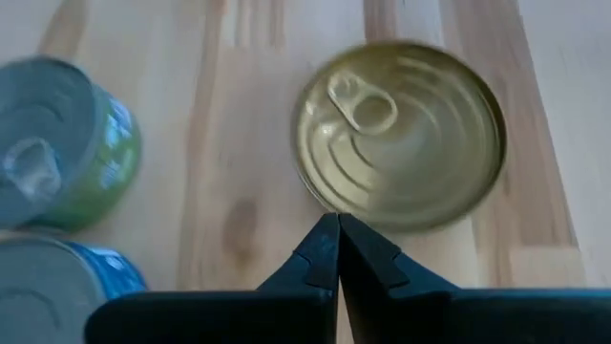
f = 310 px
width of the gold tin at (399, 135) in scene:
106 mm
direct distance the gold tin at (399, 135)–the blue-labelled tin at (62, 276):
160 mm
